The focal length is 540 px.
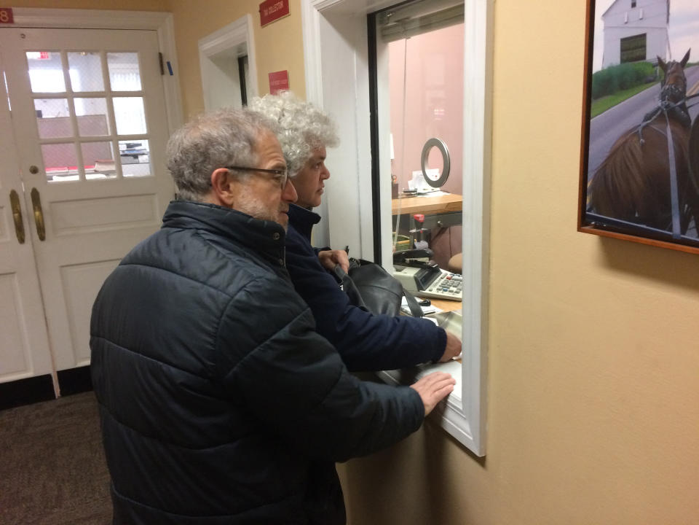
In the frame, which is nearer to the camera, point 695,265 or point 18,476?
point 695,265

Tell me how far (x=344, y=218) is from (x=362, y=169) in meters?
0.17

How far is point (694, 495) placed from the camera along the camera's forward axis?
74 cm

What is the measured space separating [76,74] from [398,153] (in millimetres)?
2012

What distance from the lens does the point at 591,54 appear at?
0.74m

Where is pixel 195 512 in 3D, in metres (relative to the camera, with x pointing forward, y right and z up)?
(0.96, -0.27, -0.44)

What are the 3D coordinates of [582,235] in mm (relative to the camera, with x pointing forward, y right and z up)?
(831, 359, 42)

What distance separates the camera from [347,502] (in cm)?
186

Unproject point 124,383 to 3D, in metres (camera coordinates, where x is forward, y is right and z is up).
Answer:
(0.95, -0.40, -0.21)

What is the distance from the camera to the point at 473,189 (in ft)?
3.34

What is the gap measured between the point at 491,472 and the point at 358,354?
0.38 metres

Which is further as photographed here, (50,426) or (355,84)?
(50,426)

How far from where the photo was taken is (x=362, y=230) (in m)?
1.84

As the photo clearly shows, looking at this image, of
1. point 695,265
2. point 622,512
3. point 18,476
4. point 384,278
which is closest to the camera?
point 695,265

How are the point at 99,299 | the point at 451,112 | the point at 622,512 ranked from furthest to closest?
the point at 451,112 → the point at 99,299 → the point at 622,512

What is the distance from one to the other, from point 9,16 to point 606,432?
3.21 meters

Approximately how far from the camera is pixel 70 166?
9.71 feet

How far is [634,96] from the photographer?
2.27ft

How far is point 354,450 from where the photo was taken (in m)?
0.99

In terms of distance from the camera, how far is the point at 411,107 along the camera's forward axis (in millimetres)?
1890

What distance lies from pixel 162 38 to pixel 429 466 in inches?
108

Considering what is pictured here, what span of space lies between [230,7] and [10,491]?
224 centimetres

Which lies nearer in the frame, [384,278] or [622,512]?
[622,512]
